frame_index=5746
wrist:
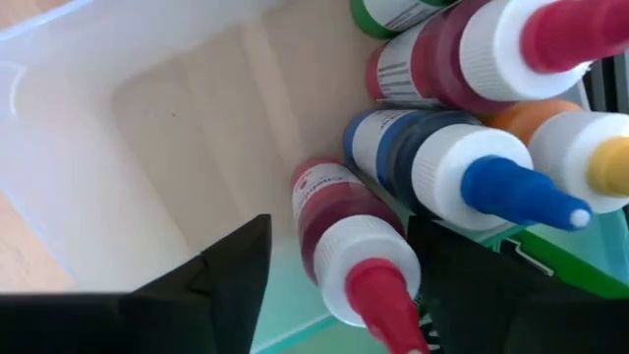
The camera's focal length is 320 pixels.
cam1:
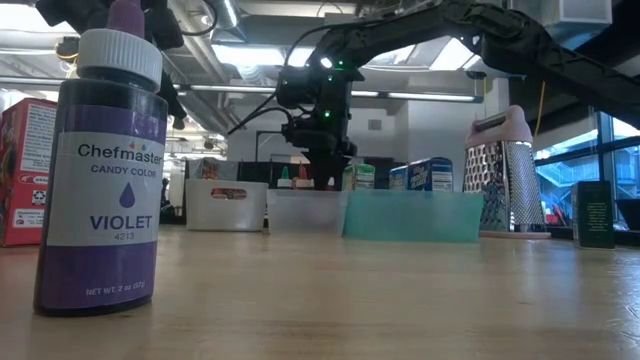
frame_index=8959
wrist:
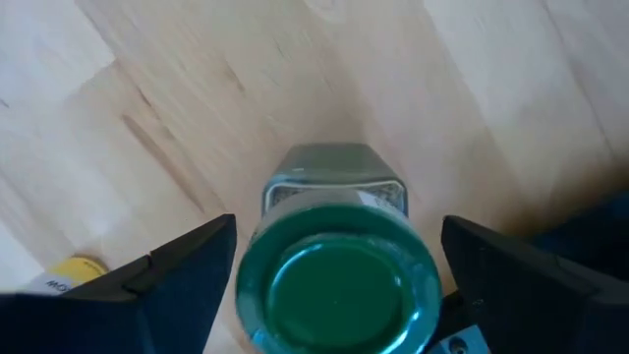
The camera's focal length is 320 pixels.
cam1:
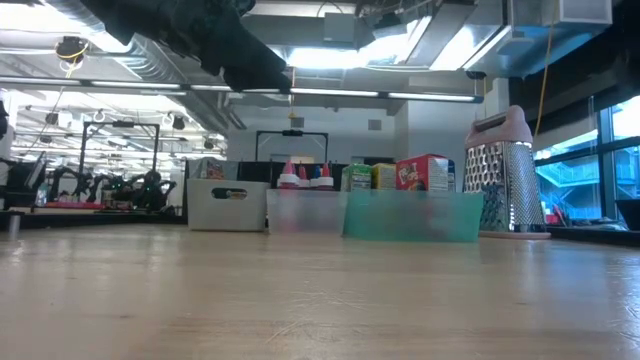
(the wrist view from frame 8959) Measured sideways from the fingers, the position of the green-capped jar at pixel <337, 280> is 5 millimeters to the left.
